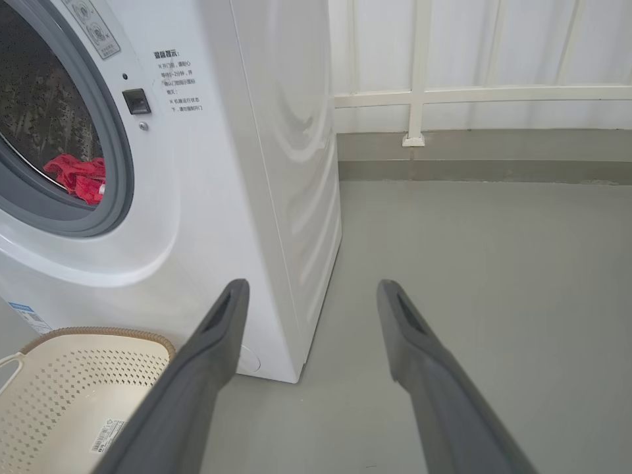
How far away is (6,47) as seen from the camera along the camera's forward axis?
41.8 centimetres

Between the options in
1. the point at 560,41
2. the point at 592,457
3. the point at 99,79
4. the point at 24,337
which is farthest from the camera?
the point at 560,41

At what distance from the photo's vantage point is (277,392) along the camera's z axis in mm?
502

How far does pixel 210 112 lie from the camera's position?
0.813ft

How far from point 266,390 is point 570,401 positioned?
436mm

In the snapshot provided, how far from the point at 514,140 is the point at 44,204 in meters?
1.133

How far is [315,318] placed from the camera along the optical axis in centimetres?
57.1

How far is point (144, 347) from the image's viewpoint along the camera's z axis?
476mm

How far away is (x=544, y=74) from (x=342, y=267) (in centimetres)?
76.8

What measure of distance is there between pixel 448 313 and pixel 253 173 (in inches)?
17.99

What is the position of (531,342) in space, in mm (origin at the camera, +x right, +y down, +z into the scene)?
(345, 169, 521)

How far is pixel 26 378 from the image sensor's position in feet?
1.499

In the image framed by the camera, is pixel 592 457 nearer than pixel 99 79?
No

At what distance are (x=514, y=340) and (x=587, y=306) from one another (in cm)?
15.8

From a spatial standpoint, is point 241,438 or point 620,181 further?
point 620,181

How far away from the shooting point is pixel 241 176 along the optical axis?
11.05 inches

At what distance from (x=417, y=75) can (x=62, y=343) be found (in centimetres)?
100.2

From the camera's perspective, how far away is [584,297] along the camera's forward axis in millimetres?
575

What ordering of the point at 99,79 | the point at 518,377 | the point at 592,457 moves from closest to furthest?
the point at 99,79 → the point at 592,457 → the point at 518,377

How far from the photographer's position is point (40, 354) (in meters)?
0.478

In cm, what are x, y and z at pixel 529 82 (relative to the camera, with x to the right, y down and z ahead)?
(58.7, -42.5, 88.3)

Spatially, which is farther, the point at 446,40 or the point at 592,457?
the point at 446,40

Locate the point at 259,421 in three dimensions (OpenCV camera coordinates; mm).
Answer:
(-84, 273, 469)
